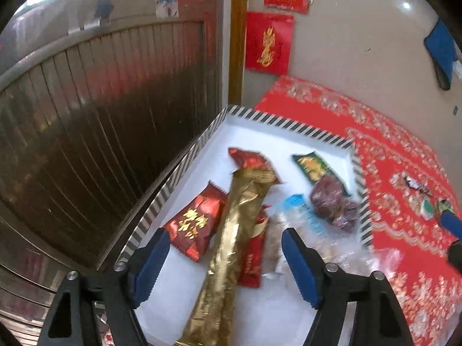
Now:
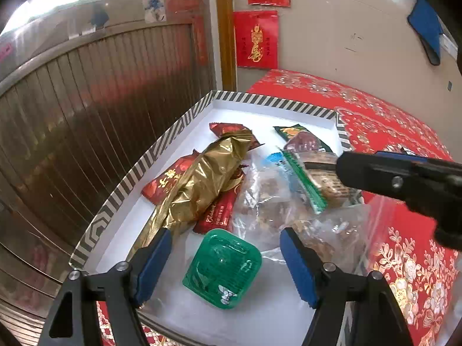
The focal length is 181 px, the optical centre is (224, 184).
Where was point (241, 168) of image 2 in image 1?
[264, 209]
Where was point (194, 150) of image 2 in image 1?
[210, 182]
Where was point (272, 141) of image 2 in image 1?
[291, 174]
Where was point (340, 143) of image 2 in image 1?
[354, 180]
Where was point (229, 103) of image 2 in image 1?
[244, 121]
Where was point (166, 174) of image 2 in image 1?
[186, 215]
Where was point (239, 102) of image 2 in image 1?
[255, 121]
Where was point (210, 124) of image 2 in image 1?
[229, 149]
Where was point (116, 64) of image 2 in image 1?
[120, 63]
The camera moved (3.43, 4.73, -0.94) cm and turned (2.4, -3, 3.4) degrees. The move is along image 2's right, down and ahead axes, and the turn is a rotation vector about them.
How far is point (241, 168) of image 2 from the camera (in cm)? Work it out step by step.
Same point in image 1: (264, 209)
Lens distortion: small
Without the rotation = (264, 209) rotated by (-2.4, 3, -3.4) degrees = (276, 214)
Parallax in y = 214 - 168 = 46 px
Pixels from centre = 214 - 184 = 30 px
Depth = (focal length * move down - pixels from centre * move ahead) / parallax = (181 * 4.73 - 30 * (-0.94)) / 46 = (856.13 - (-28.2)) / 46 = 884.33 / 46 = 19.2 cm
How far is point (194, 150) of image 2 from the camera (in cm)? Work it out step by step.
Same point in image 1: (210, 182)
Lens distortion: small
Without the rotation = (210, 182) rotated by (-2.4, 3, -3.4) degrees = (220, 190)
Parallax in y = 190 - 150 = 40 px
Pixels from centre = 190 - 184 = 6 px
Depth = (focal length * move down - pixels from centre * move ahead) / parallax = (181 * 4.73 - 6 * (-0.94)) / 40 = (856.13 - (-5.64)) / 40 = 861.77 / 40 = 21.5 cm
